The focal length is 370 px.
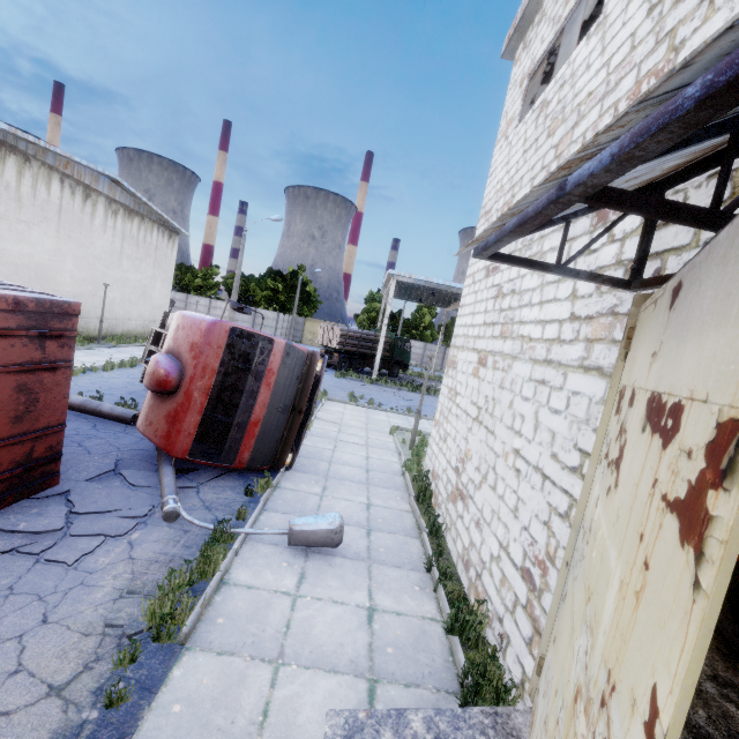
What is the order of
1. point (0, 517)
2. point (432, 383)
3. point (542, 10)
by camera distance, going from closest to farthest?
point (0, 517) < point (542, 10) < point (432, 383)

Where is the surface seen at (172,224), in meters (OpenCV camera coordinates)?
(-13.72, -10.10, 25.75)

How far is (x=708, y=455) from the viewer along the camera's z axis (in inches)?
41.4

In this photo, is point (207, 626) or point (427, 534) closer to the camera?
point (207, 626)

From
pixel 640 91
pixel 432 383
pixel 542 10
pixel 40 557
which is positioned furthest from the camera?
pixel 432 383

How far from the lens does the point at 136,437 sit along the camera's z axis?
8953 millimetres

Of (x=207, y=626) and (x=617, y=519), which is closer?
(x=617, y=519)

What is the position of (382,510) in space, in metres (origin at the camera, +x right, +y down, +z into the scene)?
(0.28, 2.96, 7.74)

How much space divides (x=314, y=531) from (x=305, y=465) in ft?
11.9

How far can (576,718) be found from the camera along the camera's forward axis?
69.1 inches

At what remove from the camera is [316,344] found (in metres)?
53.8

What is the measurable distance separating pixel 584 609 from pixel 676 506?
1479mm

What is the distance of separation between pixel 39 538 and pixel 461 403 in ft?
23.5

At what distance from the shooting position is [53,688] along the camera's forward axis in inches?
127

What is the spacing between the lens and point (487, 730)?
11.0 ft

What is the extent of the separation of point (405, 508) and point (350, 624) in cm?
361

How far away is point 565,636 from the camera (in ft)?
8.80

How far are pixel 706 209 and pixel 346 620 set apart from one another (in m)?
5.22

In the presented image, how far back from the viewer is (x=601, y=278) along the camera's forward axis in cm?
324

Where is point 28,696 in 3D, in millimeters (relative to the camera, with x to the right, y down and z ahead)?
(-2897, 2779, 3137)

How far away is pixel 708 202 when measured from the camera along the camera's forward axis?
2730mm

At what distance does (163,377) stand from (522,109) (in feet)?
30.0

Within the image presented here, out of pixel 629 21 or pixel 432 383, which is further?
pixel 432 383
